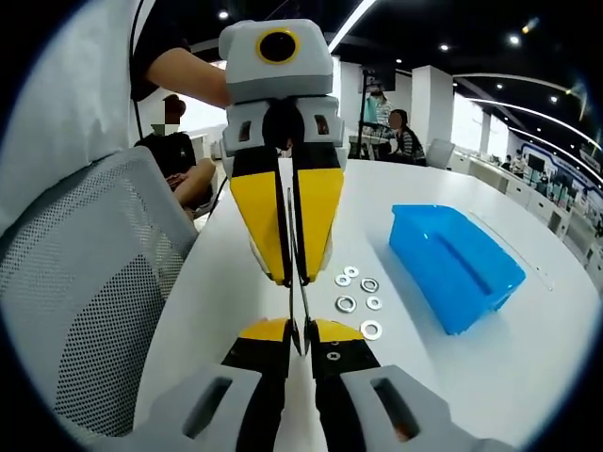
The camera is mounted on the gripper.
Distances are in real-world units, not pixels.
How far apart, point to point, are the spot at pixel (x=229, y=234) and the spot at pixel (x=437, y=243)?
Roughly 30.1cm.

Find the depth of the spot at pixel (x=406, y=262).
That's 20.5cm.

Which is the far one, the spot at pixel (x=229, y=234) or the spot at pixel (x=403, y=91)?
The spot at pixel (x=403, y=91) lies farther out.

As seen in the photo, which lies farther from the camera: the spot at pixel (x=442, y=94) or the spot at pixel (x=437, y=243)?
The spot at pixel (x=442, y=94) sits farther back.

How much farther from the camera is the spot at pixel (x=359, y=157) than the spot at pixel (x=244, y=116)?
194.9cm, approximately.

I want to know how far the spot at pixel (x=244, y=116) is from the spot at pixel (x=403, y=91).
Roughly 507.8cm.

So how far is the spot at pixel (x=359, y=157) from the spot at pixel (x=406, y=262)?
It comes to 210.4cm.

